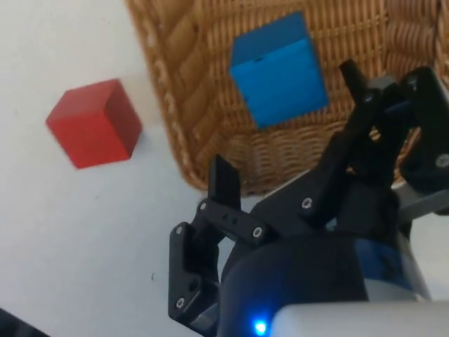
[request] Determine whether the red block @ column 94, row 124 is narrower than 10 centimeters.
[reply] Yes
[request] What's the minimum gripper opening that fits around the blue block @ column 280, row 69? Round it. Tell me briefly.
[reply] About 5 centimeters.
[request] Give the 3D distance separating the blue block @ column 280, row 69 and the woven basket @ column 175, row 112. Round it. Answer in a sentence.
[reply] It comes to 8 centimeters.
